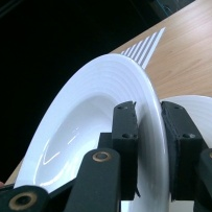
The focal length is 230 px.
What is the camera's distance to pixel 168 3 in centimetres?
167.1

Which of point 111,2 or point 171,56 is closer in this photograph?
point 171,56

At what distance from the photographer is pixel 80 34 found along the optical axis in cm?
146.0

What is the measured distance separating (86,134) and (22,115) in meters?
1.154

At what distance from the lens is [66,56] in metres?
1.406

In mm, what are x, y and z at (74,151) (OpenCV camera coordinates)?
(-30, 45, 223)

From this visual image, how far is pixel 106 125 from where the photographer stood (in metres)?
0.199

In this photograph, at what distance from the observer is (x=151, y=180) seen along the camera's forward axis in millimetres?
84

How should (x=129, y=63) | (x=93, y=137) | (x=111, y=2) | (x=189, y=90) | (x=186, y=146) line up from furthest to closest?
1. (x=111, y=2)
2. (x=189, y=90)
3. (x=93, y=137)
4. (x=129, y=63)
5. (x=186, y=146)

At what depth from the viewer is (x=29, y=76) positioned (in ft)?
4.258

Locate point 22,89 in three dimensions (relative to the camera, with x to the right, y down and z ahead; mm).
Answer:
(-449, -90, 1281)

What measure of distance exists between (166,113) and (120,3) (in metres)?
1.498

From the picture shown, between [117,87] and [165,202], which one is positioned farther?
[117,87]

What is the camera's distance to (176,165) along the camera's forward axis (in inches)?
3.00

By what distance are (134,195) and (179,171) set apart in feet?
0.063

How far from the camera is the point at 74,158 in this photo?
0.221 m

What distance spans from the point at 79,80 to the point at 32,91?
3.785 feet
